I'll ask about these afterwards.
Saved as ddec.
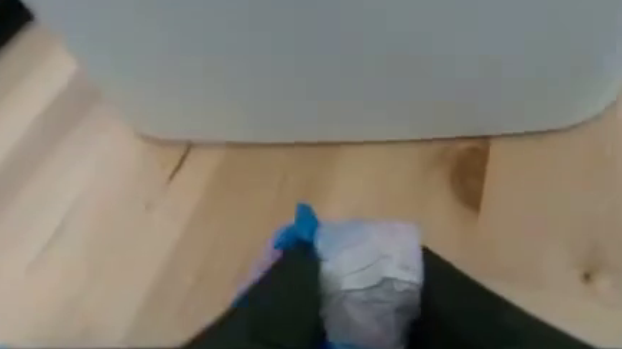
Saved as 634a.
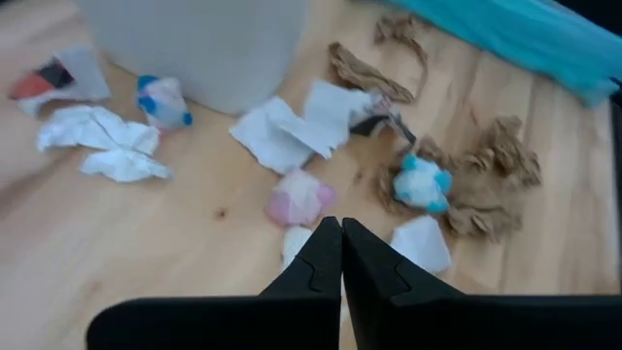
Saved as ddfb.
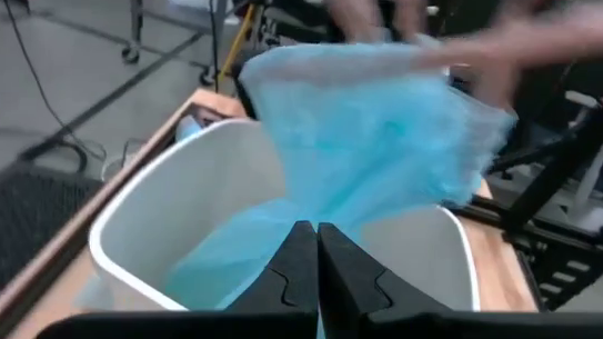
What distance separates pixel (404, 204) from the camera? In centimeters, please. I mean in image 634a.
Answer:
roughly 32.0cm
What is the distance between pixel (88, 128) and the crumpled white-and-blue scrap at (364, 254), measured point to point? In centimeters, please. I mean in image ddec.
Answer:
roughly 13.5cm
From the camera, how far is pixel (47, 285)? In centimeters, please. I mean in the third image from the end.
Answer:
roughly 13.9cm
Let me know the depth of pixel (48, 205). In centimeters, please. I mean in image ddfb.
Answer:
roughly 82.2cm
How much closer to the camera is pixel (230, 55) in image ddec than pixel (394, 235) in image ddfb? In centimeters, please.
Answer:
18.7cm
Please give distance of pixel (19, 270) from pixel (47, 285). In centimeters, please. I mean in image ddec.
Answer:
roughly 1.3cm
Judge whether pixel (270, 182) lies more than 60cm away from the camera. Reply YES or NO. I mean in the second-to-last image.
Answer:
NO
